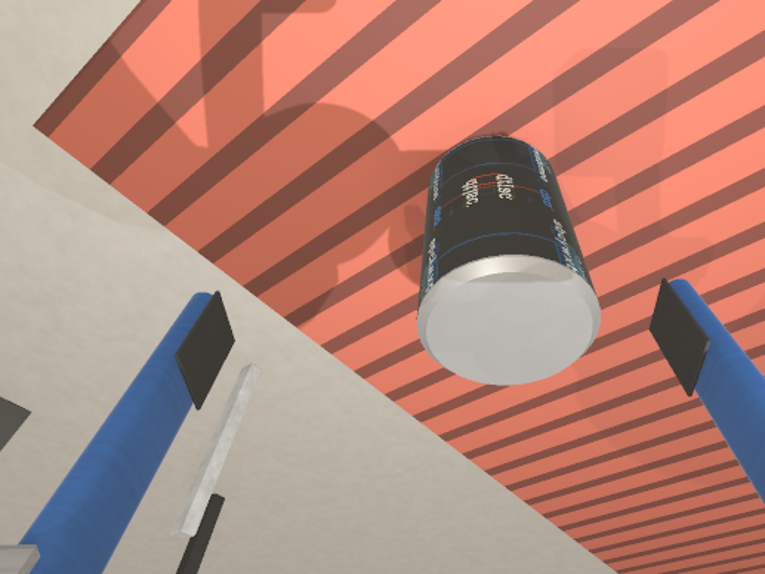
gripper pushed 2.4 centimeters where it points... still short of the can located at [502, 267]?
yes
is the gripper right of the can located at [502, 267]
no
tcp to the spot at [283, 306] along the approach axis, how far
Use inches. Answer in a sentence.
In the pointing direction, the distance still to close between the jaws and the spot at [283, 306] is 7.4 inches.
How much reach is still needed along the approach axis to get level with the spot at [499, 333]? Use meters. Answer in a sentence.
The approach-axis offset between the TCP and the spot at [499, 333] is 0.061 meters.
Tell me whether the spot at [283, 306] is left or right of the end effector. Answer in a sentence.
The lateral correction needed for the spot at [283, 306] is to the left.
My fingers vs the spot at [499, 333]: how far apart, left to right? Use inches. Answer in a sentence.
The left/right gap between the gripper fingers and the spot at [499, 333] measures 1.0 inches right.
